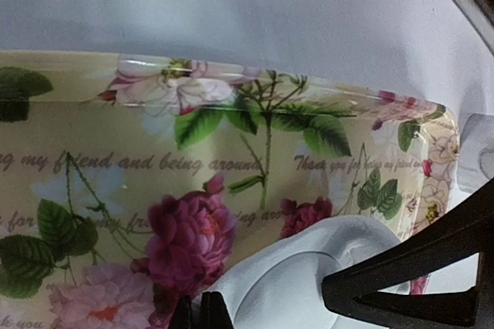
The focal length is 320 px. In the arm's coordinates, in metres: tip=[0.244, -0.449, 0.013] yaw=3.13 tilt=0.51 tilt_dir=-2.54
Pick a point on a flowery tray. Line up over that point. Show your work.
Flowery tray: at (85, 189)
Going straight down, the gripper lands at: (196, 299)
Gap right in the picture ≈ -0.029 m
Gap up in the picture ≈ 0.042 m
Picture right, in the arm's axes = (cos(yaw), sin(yaw)) = (cos(3.13), sin(3.13)) = (-1.000, 0.012)
Picture up, in the arm's axes = (-sin(yaw), cos(yaw)) = (-0.012, -1.000)
Move = gap right × picture right + gap up × picture up = -0.029 × (-1.000, 0.012) + 0.042 × (-0.012, -1.000) = (0.028, -0.042) m
Goal = tip + move = (0.244, -0.449) + (0.028, -0.042) = (0.272, -0.491) m
Length of the move = √(0.028² + (-0.042)²) = 0.050 m
Already lined up (within 0.02 m)? 0.050 ≥ 0.02, so no
